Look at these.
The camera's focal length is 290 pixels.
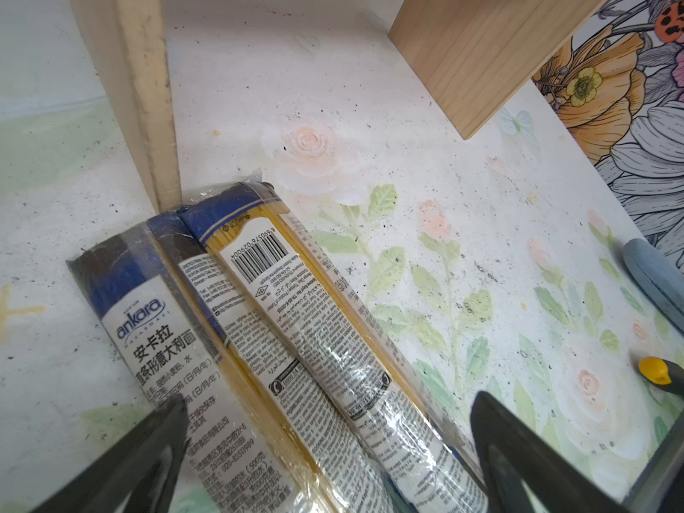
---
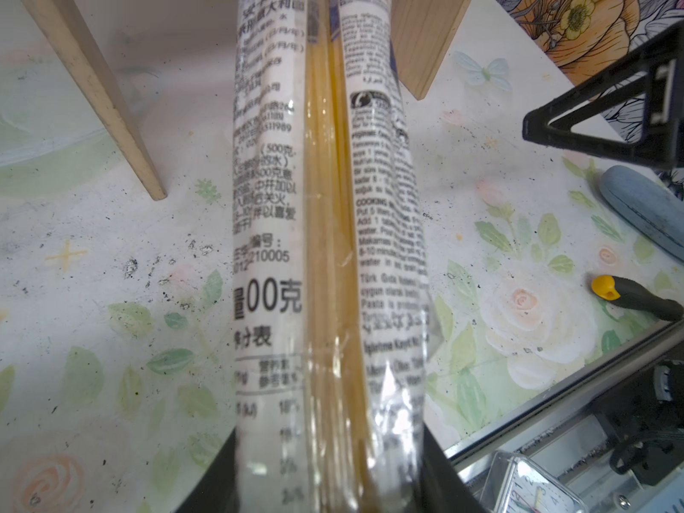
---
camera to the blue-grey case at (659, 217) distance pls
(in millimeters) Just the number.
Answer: 386
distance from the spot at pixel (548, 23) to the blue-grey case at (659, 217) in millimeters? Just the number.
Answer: 459
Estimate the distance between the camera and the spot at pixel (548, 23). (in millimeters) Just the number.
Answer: 601
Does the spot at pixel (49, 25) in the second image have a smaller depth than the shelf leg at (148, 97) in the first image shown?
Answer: nope
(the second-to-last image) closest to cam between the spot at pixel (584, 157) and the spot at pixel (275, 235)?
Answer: spot at pixel (275, 235)
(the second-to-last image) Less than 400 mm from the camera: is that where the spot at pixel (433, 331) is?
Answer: yep
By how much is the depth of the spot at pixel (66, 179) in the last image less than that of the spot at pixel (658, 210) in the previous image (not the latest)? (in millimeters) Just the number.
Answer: 249
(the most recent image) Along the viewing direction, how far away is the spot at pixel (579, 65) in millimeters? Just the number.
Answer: 574
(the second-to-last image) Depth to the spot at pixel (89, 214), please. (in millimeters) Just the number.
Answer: 182
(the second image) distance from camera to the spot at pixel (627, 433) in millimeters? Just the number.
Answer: 292
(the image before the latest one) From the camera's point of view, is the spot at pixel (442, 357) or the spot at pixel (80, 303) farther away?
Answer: spot at pixel (442, 357)
